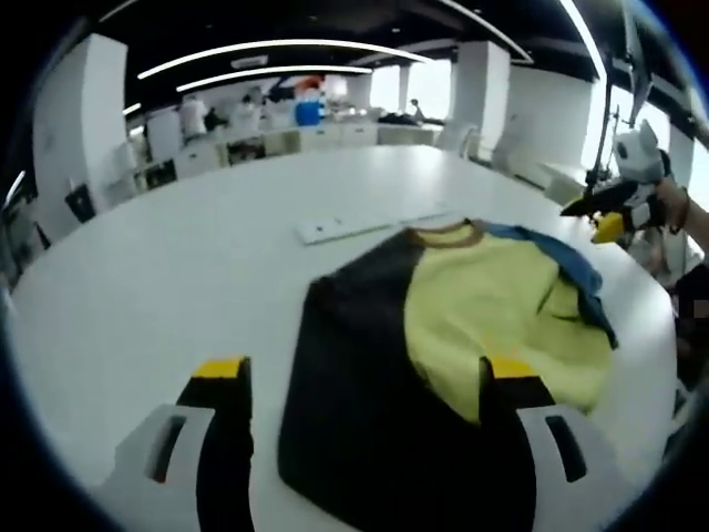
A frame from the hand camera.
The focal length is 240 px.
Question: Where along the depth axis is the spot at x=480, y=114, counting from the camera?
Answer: 315.6 cm.

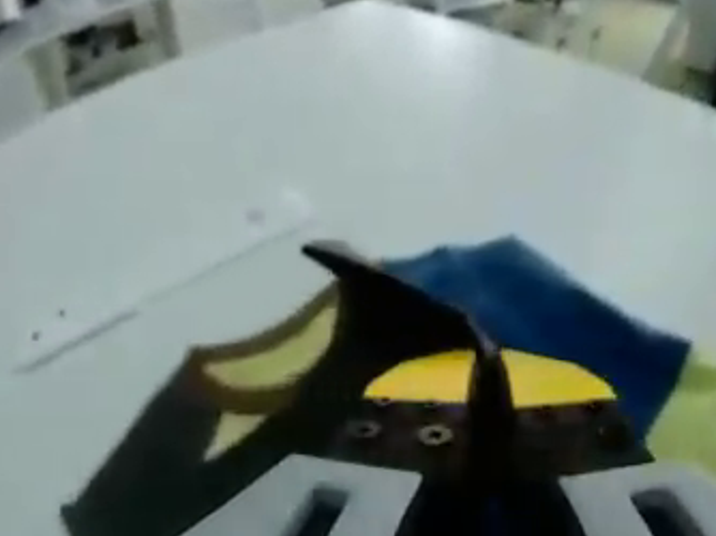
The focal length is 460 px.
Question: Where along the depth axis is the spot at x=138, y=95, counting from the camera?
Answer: 64.8 cm.

